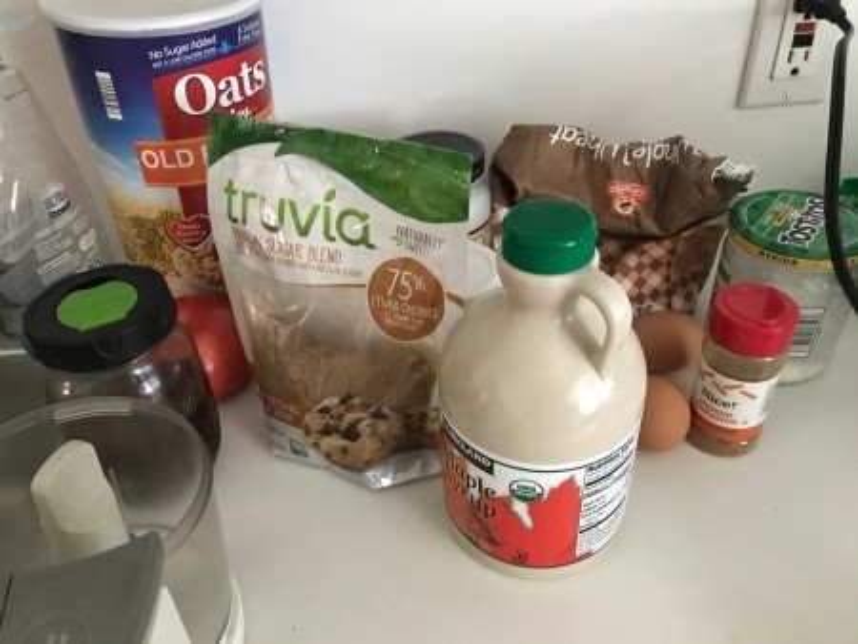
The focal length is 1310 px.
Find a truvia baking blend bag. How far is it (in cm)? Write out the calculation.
Pixel: (342, 284)
Opposite edges: (307, 128), (384, 486)
Span in the image = √((384 - 307)² + (486 - 128)²) = 366 px
Physical span ≈ 21.0 cm
Depth = focal length × physical span / span in the image = 1310 × 21.0 / 366 = 75.2 cm
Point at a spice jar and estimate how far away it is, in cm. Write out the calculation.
Pixel: (121, 343)
Opposite edges: (37, 296), (216, 404)
Span in the image = √((216 - 37)² + (404 - 296)²) = 209 px
Physical span ≈ 11.9 cm
Depth = focal length × physical span / span in the image = 1310 × 11.9 / 209 = 74.6 cm
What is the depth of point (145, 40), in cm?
76.0
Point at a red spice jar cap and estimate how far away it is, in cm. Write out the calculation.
Pixel: (754, 319)
Opposite edges: (710, 313), (794, 324)
Span in the image = √((794 - 710)² + (324 - 313)²) = 85 px
Physical span ≈ 4.9 cm
Depth = focal length × physical span / span in the image = 1310 × 4.9 / 85 = 75.5 cm
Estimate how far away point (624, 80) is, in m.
0.896
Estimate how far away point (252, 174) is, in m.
0.734
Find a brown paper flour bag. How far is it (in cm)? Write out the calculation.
Pixel: (628, 202)
Opposite edges: (500, 145), (717, 242)
Span in the image = √((717 - 500)² + (242 - 145)²) = 238 px
Physical span ≈ 15.8 cm
Depth = focal length × physical span / span in the image = 1310 × 15.8 / 238 = 87.0 cm
